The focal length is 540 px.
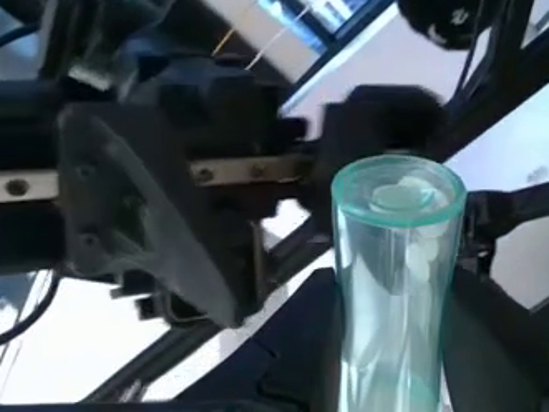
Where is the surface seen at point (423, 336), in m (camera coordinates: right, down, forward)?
(0.027, 0.024, 0.095)

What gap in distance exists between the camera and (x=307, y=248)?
585 mm

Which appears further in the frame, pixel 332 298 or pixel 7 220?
pixel 7 220

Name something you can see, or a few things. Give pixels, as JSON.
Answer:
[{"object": "small see-through bottle", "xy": [392, 311]}]

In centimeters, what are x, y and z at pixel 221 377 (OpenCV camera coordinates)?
(-0.6, 2.0, 6.5)

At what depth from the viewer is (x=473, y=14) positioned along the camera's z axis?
2.411 m

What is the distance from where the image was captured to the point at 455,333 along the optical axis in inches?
3.38

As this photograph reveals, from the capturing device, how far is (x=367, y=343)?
9.6 cm

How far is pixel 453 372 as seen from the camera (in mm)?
88

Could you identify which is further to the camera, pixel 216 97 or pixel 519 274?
pixel 519 274

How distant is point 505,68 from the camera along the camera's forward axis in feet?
1.555

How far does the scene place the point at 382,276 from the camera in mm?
90

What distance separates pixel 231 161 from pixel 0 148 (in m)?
0.084

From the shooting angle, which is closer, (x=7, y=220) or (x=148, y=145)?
(x=148, y=145)

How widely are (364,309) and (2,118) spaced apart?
0.168 m

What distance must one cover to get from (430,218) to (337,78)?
11.671 ft

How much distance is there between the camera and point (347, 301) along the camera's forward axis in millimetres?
97

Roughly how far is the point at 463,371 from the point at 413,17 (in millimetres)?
2692
